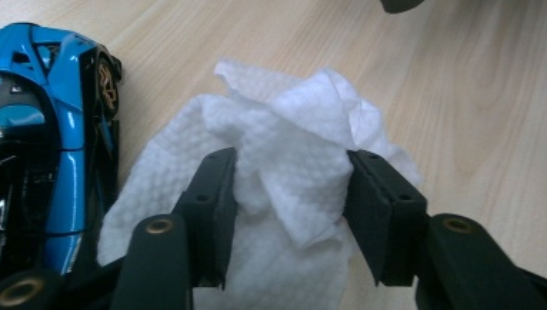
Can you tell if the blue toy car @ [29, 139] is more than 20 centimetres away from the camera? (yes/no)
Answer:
No.
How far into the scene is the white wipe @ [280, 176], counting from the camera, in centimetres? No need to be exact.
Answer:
I'd estimate 9 centimetres.
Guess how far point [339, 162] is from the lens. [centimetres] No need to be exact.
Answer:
9 centimetres or so.
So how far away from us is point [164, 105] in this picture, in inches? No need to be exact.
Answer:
Close to 5 inches.
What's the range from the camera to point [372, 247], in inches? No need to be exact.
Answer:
That's 3 inches.
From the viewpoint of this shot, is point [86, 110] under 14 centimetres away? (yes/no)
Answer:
Yes.
